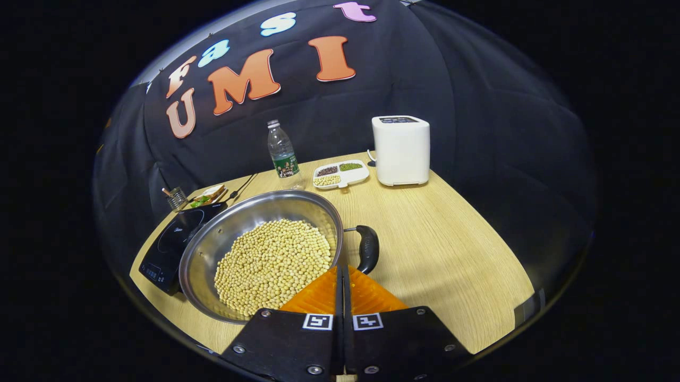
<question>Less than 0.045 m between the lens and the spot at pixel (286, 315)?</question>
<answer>nope</answer>
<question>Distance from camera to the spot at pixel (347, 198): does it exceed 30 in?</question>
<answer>nope</answer>
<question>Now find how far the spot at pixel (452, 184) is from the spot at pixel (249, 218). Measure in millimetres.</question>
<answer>around 884 mm</answer>
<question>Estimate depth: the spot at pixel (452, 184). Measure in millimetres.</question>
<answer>around 741 mm</answer>
